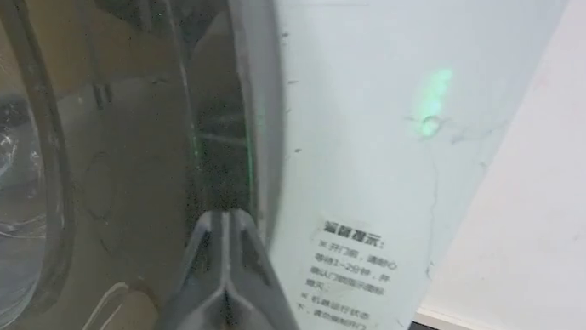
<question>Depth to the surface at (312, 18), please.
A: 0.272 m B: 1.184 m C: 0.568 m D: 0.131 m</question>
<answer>D</answer>
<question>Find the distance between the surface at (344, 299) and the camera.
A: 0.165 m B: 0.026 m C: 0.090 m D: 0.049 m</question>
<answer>A</answer>
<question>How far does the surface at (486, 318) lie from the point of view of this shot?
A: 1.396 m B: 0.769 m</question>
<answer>B</answer>
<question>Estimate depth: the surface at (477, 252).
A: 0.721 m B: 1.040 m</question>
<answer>A</answer>
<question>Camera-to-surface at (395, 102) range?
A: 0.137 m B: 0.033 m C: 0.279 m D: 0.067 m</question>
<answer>A</answer>
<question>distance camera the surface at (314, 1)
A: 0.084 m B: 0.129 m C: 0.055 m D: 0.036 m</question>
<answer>B</answer>
